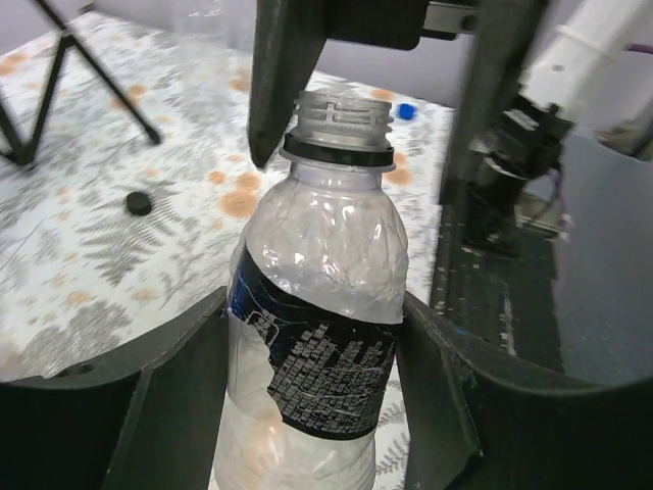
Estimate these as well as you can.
[request] Would you say point [422, 254] or point [393, 322] is farther from the camera?
[reply] point [422, 254]
[request] What's the camera depth reading for point [336, 338]?
[reply] 103 millimetres
[request] i need the depth for point [171, 408]
[reply] 84 millimetres
[request] Which one's further back, point [456, 449] or point [403, 434]?
[reply] point [403, 434]
[request] What's the depth to point [249, 449]?
[reply] 120 millimetres
